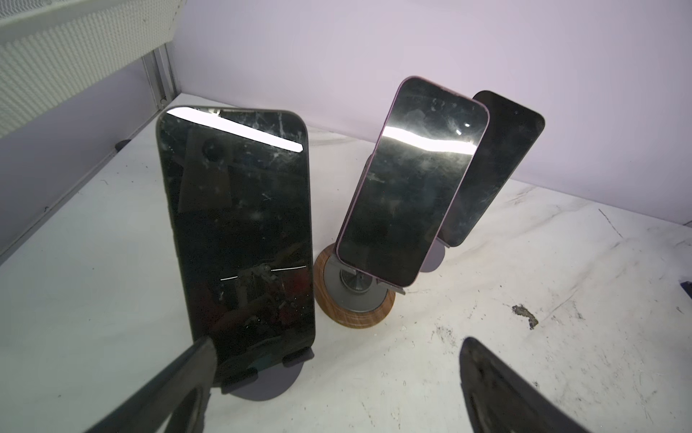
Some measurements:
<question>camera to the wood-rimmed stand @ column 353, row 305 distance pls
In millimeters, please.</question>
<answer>244 millimeters</answer>
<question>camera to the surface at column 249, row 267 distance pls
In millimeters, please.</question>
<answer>137 millimeters</answer>
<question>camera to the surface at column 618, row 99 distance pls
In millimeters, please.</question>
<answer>408 millimeters</answer>
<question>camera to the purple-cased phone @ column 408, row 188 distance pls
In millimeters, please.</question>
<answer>191 millimeters</answer>
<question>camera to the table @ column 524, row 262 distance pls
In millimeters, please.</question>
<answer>353 millimeters</answer>
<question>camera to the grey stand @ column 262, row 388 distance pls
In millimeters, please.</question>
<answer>194 millimeters</answer>
